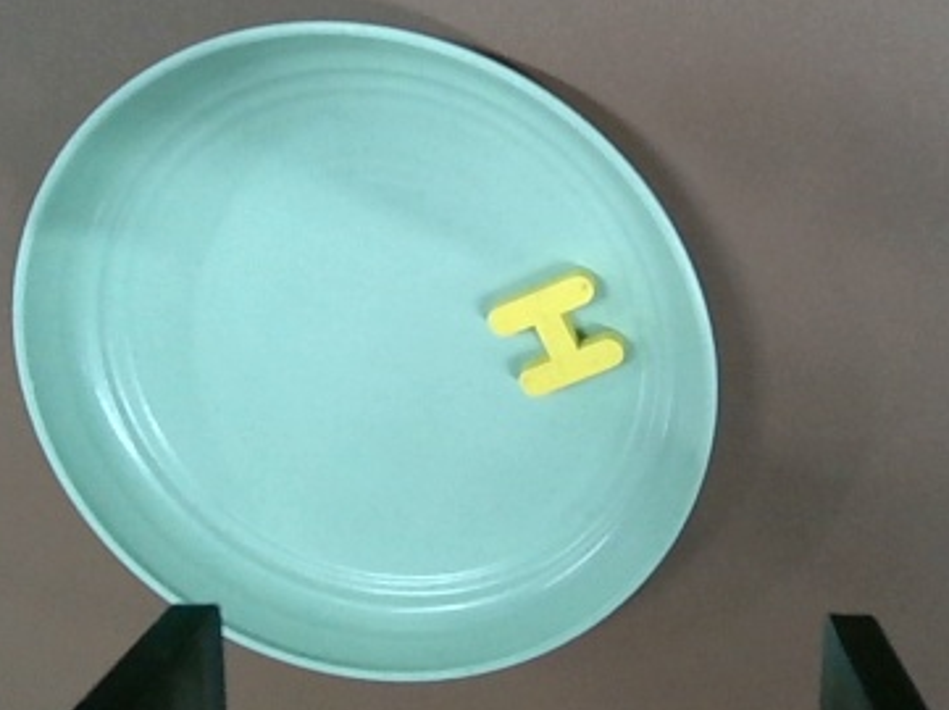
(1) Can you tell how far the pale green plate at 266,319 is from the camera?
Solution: It's about 0.304 m away.
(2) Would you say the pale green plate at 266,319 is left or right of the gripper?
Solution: Left!
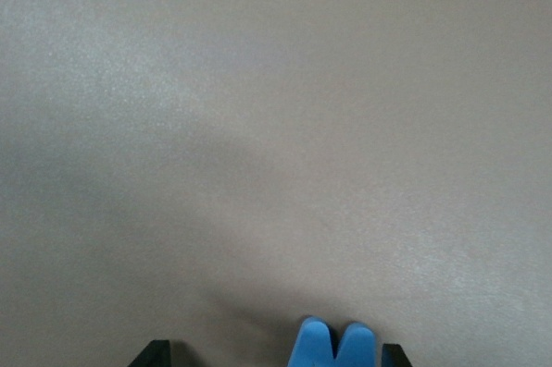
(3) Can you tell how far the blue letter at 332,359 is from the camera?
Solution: It's about 0.147 m away.
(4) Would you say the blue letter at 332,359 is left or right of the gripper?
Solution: Right!
